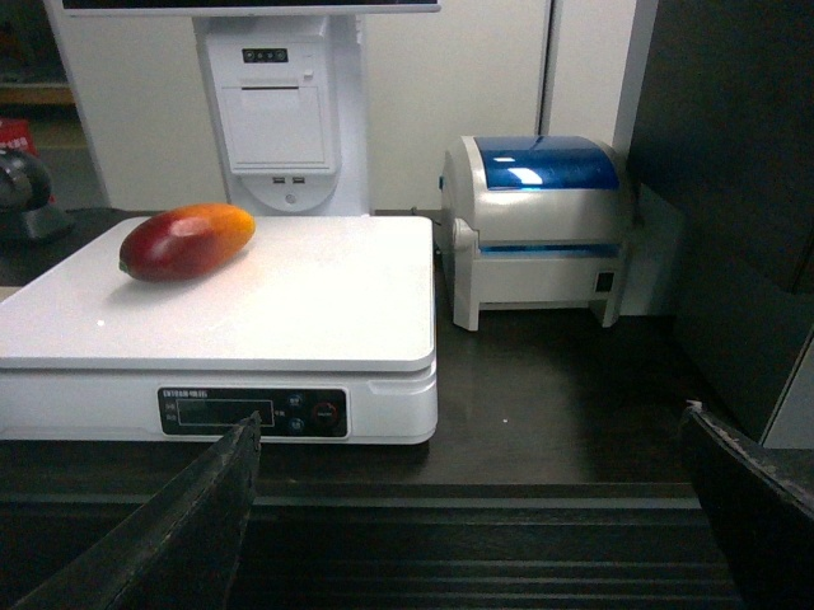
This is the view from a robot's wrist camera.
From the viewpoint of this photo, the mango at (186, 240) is 0.41 m away.
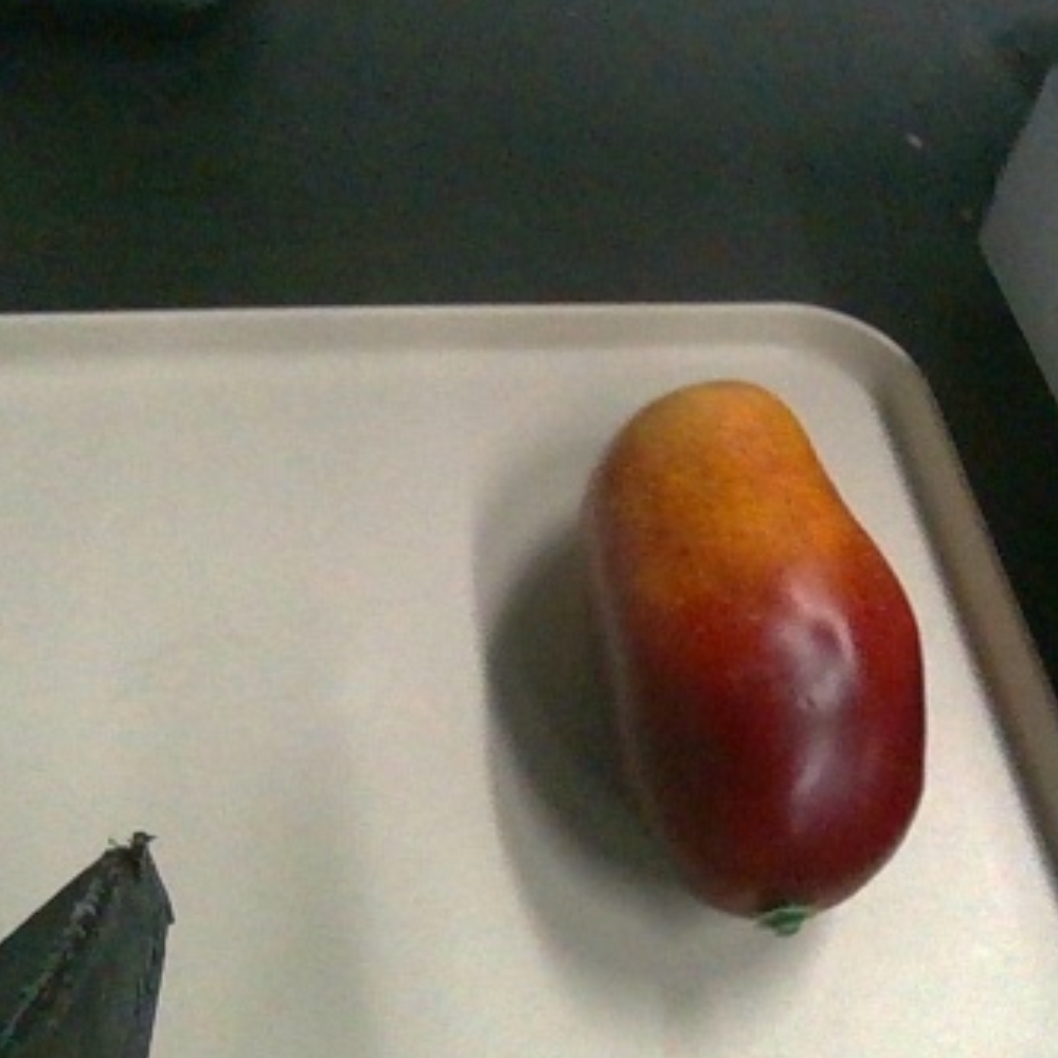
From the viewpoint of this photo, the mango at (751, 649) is 0.22 m away.
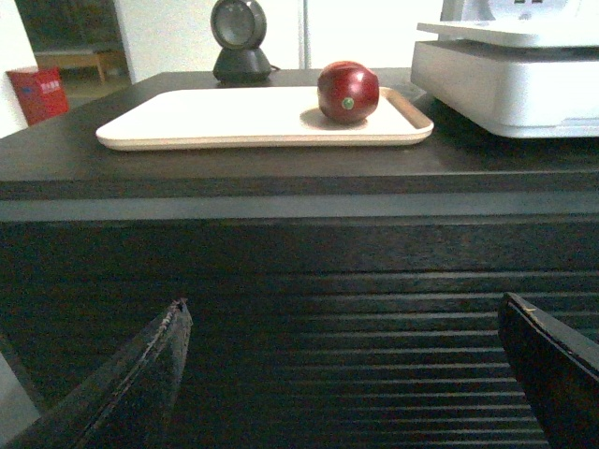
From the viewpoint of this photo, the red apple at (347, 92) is 0.35 m away.
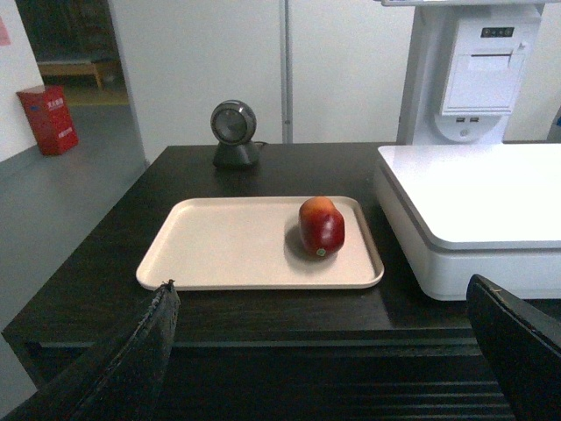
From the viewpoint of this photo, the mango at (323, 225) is 0.44 m away.
